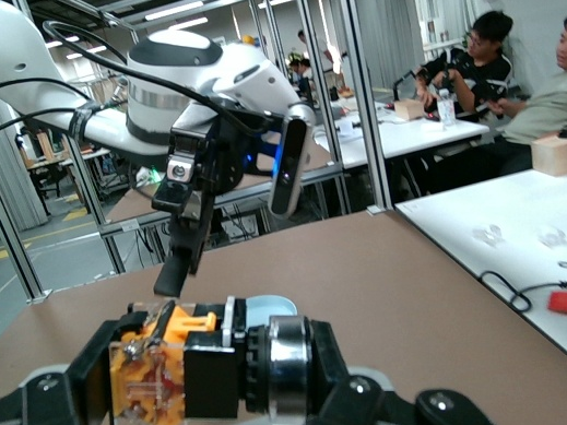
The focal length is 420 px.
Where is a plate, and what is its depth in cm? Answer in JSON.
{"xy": [262, 306], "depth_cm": 95.7}
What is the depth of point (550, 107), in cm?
206.6
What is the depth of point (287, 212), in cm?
37.5
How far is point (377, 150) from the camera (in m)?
1.288
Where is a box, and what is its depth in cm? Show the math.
Pixel: (556, 157)
Edges: (556, 134), (556, 175)
Apparent span = 175 - 134 = 41 px
Actual span ≈ 13.0 cm
Distance = focal length × actual span / apparent span = 420 × 13.0 / 41 = 133.2 cm
